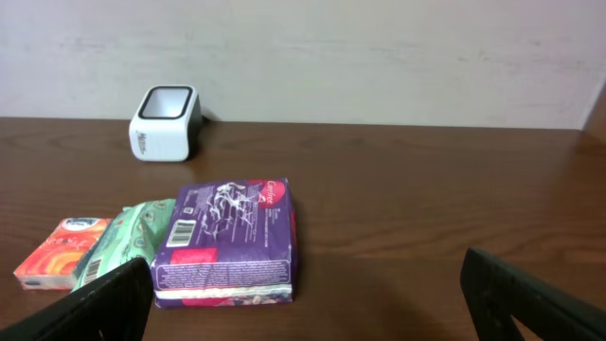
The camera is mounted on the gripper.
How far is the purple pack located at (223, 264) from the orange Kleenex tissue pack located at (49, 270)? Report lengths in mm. 161 millimeters
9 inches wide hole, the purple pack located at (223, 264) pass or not yes
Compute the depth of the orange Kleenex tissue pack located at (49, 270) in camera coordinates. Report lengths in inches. 10.5 inches
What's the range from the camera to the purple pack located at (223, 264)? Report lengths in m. 0.242 meters
